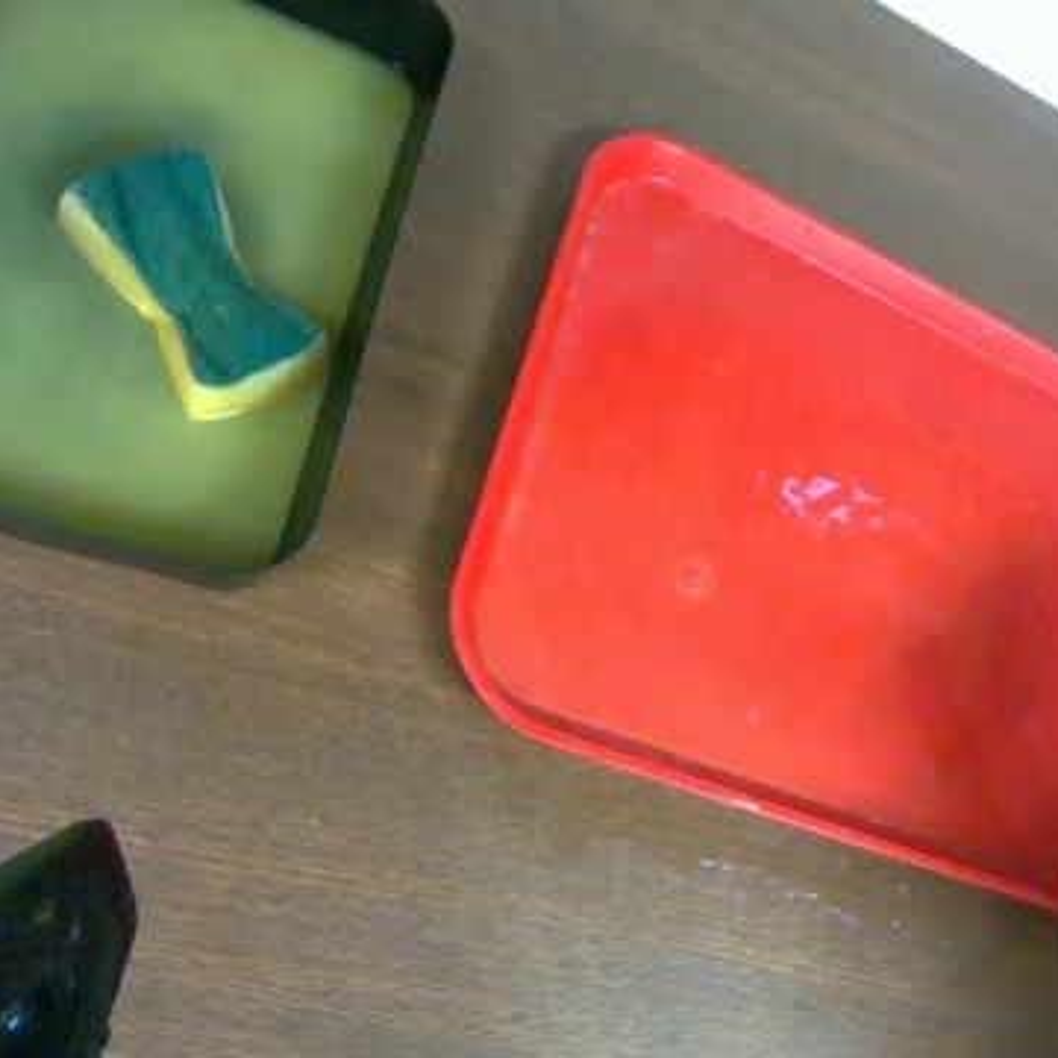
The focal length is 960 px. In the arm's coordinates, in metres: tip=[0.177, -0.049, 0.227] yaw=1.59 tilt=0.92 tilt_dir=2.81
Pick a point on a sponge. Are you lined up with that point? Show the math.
Sponge: pixel (145, 221)
Going straight down, the gripper lands at: (287, 898)
Error right in the picture ≈ -0.079 m
Error up in the picture ≈ 0.216 m
Picture right, in the arm's axes = (cos(yaw), sin(yaw)) = (cos(1.59), sin(1.59)) = (-0.019, 1.000)
Picture up, in the arm's axes = (-sin(yaw), cos(yaw)) = (-1.000, -0.019)
Move = error right × picture right + error up × picture up = -0.079 × (-0.019, 1.000) + 0.216 × (-1.000, -0.019) = (-0.214, -0.083) m
Goal = tip + move = (0.177, -0.049) + (-0.214, -0.083) = (-0.037, -0.132) m
Distance to move = √((-0.214)² + (-0.083)²) = 0.230 m
Lined up (within 0.02 m)? 0.230 ≥ 0.02, so no
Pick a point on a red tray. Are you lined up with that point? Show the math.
Red tray: pixel (836, 586)
Going straight down, the gripper lands at: (287, 898)
Error right in the picture ≈ 0.222 m
Error up in the picture ≈ 0.136 m
Picture right, in the arm's axes = (cos(yaw), sin(yaw)) = (cos(1.59), sin(1.59)) = (-0.019, 1.000)
Picture up, in the arm's axes = (-sin(yaw), cos(yaw)) = (-1.000, -0.019)
Move = error right × picture right + error up × picture up = 0.222 × (-0.019, 1.000) + 0.136 × (-1.000, -0.019) = (-0.140, 0.219) m
Goal = tip + move = (0.177, -0.049) + (-0.140, 0.219) = (0.037, 0.170) m
Distance to move = √((-0.140)² + 0.219²) = 0.260 m
Lined up (within 0.02 m)? 0.260 ≥ 0.02, so no
